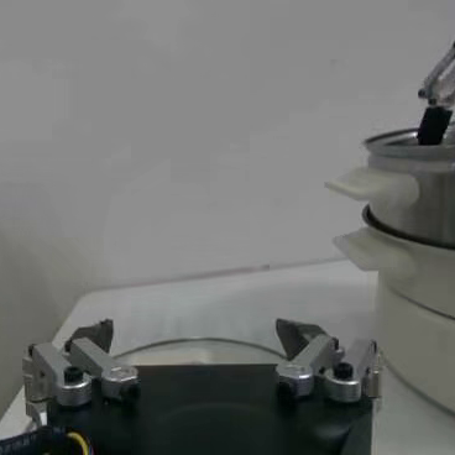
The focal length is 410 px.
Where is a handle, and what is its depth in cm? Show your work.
Pixel: (377, 255)
Edges: (367, 270), (384, 239)
Span in the image = √((384 − 367)² + (270 − 239)²) = 35 px
Real span ≈ 2.9 cm
Distance = focal length × real span / span in the image = 410 × 2.9 / 35 = 34.0 cm
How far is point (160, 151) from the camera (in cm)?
67.2
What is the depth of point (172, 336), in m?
0.53
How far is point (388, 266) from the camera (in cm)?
32.5
